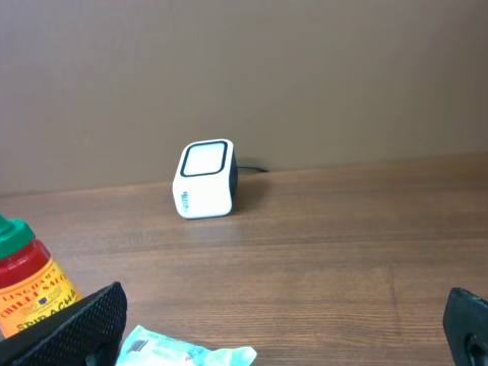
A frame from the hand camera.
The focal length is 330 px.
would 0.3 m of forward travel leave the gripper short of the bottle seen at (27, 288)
no
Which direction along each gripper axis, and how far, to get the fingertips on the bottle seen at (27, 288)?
left by 0.187 m, down by 0.097 m and forward by 0.109 m
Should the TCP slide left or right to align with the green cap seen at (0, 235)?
left
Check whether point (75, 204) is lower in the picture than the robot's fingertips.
no
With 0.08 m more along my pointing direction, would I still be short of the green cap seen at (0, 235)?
yes
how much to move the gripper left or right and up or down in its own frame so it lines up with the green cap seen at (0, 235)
left by 0.199 m and down by 0.057 m
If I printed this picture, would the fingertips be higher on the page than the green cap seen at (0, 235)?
no
